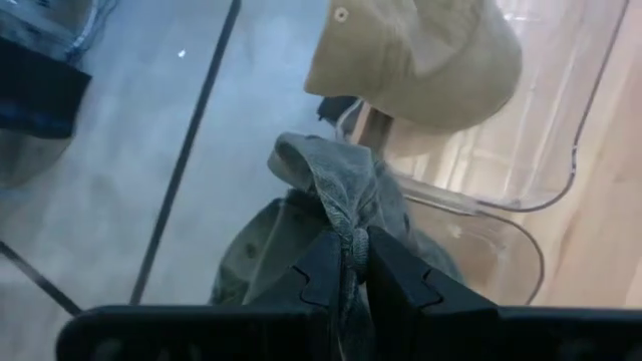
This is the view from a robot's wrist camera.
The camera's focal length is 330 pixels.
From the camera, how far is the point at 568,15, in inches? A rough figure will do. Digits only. 12
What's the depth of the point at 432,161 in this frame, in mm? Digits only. 338
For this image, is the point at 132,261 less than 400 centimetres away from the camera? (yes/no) Yes.
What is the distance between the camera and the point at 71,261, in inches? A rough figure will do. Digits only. 76
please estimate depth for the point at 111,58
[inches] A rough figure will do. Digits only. 83
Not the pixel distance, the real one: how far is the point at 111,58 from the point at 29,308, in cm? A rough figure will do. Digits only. 167
